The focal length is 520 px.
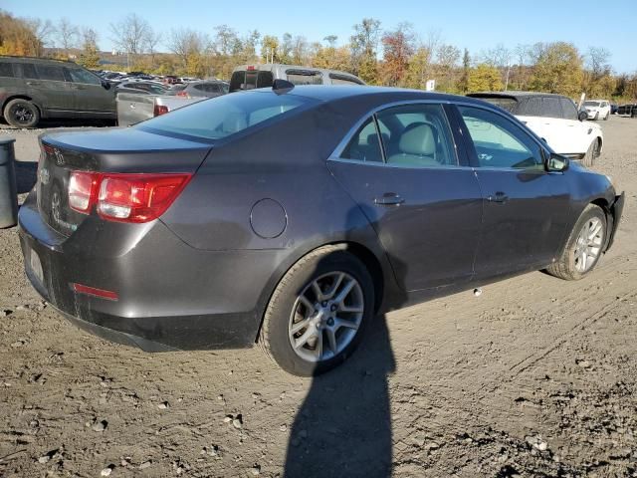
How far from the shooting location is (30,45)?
161 ft

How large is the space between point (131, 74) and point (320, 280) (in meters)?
49.9

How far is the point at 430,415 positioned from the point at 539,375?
90 centimetres

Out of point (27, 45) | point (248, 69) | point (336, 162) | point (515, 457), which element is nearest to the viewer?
point (515, 457)

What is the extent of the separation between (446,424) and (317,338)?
0.84 m

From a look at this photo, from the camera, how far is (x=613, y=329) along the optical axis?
3932 mm

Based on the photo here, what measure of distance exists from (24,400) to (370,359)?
1.94m

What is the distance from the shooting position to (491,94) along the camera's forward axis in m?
10.7

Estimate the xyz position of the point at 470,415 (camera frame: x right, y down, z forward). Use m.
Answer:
(0.80, 0.94, 2.78)

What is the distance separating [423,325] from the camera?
383cm

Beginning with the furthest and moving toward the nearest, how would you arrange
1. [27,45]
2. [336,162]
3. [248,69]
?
[27,45]
[248,69]
[336,162]

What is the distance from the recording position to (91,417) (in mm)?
2605

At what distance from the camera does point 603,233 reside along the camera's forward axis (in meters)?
4.97

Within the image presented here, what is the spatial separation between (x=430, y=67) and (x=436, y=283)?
148 ft

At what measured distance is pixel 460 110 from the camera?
370 centimetres

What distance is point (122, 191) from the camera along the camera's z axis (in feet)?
7.89

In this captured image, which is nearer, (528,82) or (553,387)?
(553,387)

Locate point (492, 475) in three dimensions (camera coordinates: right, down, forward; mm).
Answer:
(779, 1060, 2352)

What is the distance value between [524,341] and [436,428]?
1.36m

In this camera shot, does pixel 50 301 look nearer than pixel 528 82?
Yes

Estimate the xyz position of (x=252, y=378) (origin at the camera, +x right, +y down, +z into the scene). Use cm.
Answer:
(-38, 81, 304)

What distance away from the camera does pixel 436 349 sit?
11.4ft

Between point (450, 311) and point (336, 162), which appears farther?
point (450, 311)
